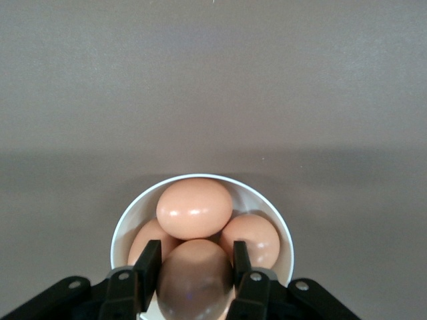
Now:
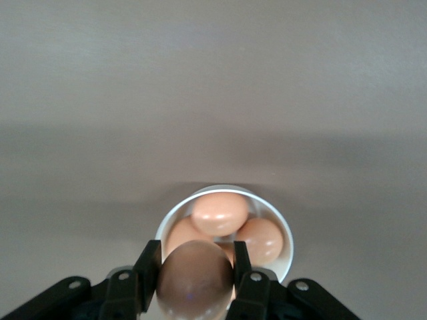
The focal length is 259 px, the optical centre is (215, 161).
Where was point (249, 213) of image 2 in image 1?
[234, 208]
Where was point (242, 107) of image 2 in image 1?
[219, 75]
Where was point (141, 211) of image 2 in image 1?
[102, 216]
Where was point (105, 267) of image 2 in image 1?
hidden
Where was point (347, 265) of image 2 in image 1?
[365, 271]
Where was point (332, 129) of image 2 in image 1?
[333, 98]
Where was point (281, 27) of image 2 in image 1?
out of view
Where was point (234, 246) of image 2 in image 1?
on the gripper
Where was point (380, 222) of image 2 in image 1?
[402, 213]
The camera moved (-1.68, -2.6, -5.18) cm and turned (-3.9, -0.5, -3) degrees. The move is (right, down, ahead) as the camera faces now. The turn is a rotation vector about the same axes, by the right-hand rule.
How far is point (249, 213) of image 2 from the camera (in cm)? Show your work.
In image 1: (234, 208)
Lens distortion: small
With the camera's turn undone = (234, 208) rotated by (3.9, 0.5, 3) degrees = (234, 191)
Shift in y = 191 - 213 = -22 px
Pixels from centre = 191 - 161 = 30 px
Depth = (focal length * move down - pixels from centre * move ahead) / shift = (259 * (-2.6) - 30 * (-5.18)) / (-22) = (-673.4 - (-155.4)) / (-22) = -518 / (-22) = 23.5 cm
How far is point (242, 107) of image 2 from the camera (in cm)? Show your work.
In image 1: (219, 75)
Lens distortion: small
With the camera's turn undone = (219, 75) rotated by (3.9, 0.5, 3) degrees = (226, 55)
Shift in y = 55 - 107 = -52 px
Pixels from centre = 55 - 161 = -106 px
Depth = (focal length * move down - pixels from centre * move ahead) / shift = (259 * (-2.6) - (-106) * (-5.18)) / (-52) = (-673.4 - 549.08) / (-52) = -1222.48 / (-52) = 23.5 cm
